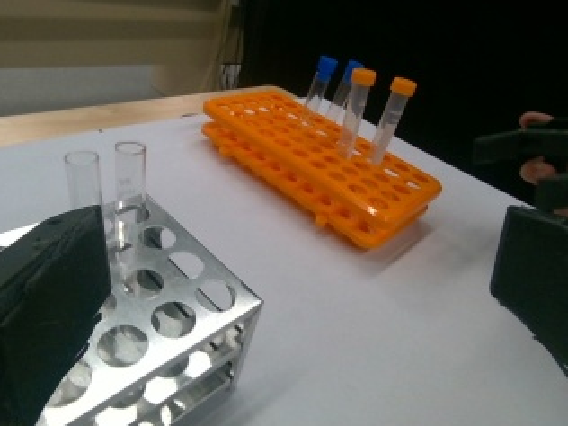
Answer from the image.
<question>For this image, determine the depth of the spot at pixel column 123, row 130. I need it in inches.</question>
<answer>About 16.8 in.</answer>
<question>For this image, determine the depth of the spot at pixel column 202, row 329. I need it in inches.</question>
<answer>About 6.4 in.</answer>
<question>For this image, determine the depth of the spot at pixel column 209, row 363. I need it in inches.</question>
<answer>About 7.2 in.</answer>
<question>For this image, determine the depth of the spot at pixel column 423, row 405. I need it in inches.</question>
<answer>About 9.7 in.</answer>
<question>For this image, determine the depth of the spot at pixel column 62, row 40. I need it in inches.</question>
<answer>About 53.9 in.</answer>
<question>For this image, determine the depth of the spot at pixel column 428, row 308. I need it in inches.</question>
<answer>About 12.6 in.</answer>
